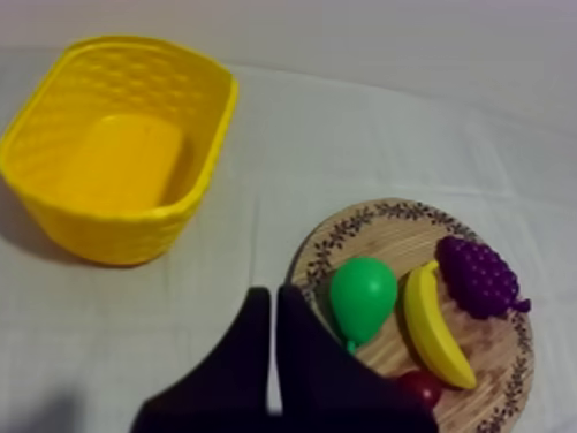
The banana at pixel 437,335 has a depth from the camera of 0.44 m.
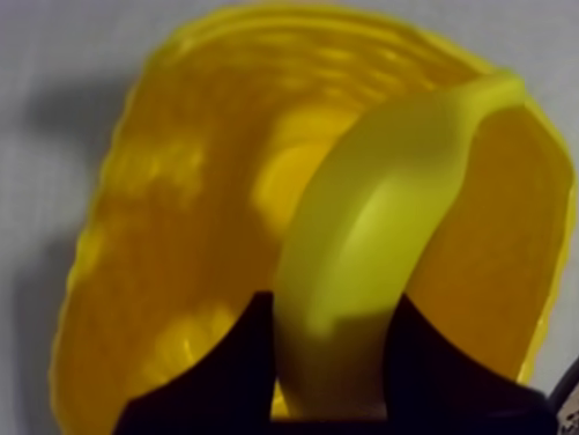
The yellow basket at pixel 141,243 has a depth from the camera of 0.21 m.
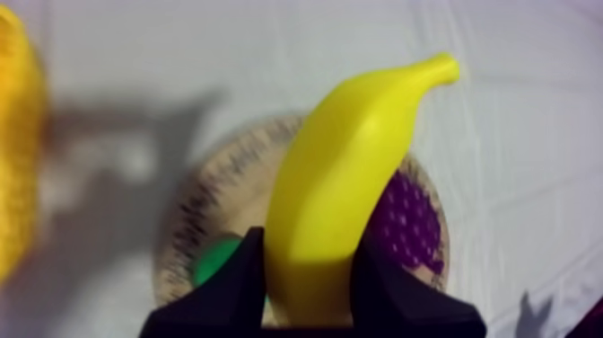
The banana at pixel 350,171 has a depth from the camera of 0.10 m.
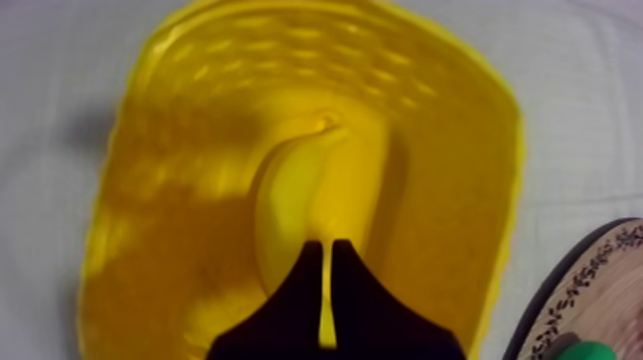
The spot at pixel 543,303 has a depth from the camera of 0.26 m.
